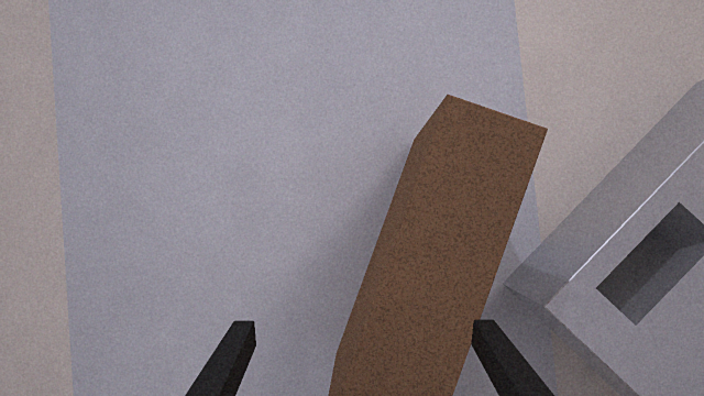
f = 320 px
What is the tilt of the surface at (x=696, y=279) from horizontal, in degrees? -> Around 0°
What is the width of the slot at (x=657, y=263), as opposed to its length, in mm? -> Around 27 millimeters
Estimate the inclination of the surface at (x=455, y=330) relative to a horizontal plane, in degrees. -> Around 0°
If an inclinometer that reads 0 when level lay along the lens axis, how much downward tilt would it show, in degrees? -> Around 87°
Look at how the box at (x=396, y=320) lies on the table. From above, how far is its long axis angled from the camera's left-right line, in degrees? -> Around 70°
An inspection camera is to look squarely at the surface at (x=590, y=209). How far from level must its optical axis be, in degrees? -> Around 0°
